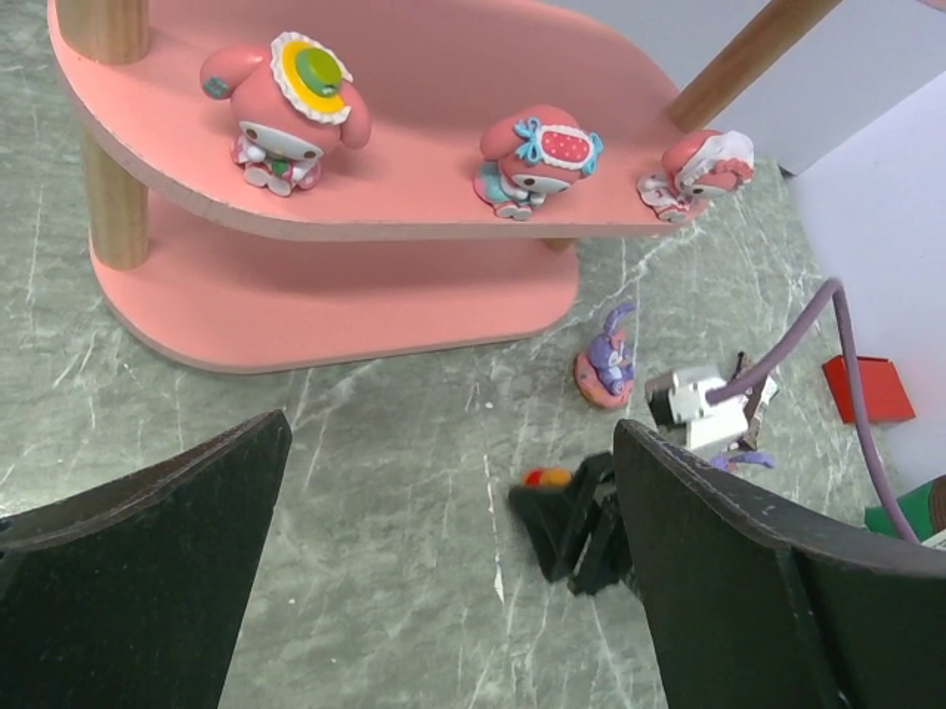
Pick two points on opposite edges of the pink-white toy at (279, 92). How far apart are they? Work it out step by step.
Real size ≈ 5.5 cm
Opposite edges: (256, 45), (320, 174)
Apparent size = sqrt((320 - 256)^2 + (174 - 45)^2) = 144 px
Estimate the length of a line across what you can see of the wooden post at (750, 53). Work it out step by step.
Real size ≈ 2.9 cm
Opposite edges: (735, 37), (765, 69)
Apparent size = sqrt((765 - 735)^2 + (69 - 37)^2) = 44 px
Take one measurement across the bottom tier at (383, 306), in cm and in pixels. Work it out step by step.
Real size ≈ 33.4 cm
Opposite edges: (95, 272), (545, 326)
Apparent size = sqrt((545 - 95)^2 + (326 - 272)^2) = 453 px
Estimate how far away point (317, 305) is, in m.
0.414
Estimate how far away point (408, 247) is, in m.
0.471
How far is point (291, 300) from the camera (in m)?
0.406
